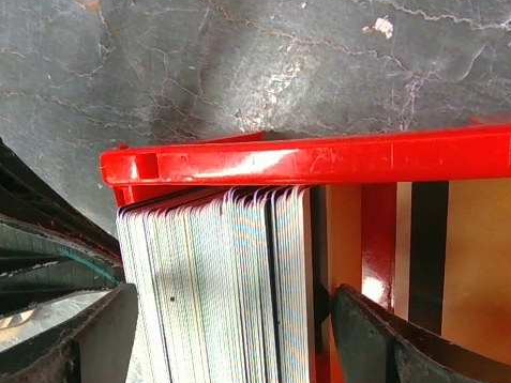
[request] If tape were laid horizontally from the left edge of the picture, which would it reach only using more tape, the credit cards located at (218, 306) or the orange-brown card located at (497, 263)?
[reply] the orange-brown card
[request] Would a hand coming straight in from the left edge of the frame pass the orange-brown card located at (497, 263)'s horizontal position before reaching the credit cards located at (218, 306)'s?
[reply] no
